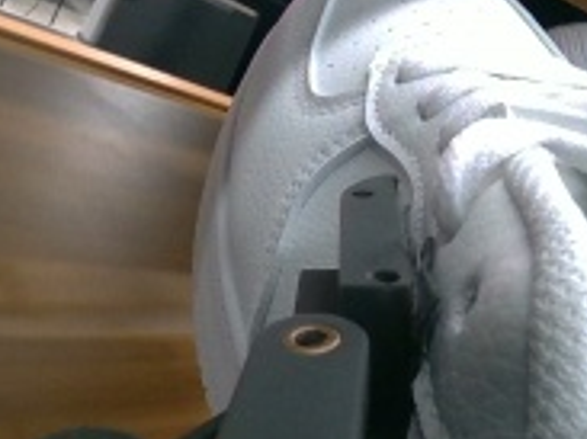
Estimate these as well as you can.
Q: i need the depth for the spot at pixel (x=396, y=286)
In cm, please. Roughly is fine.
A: 8
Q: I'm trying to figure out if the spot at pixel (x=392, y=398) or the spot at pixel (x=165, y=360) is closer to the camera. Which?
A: spot at pixel (x=392, y=398)
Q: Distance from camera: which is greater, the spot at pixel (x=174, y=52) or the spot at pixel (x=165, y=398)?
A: spot at pixel (x=174, y=52)
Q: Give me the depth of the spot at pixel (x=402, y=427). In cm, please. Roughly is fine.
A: 8
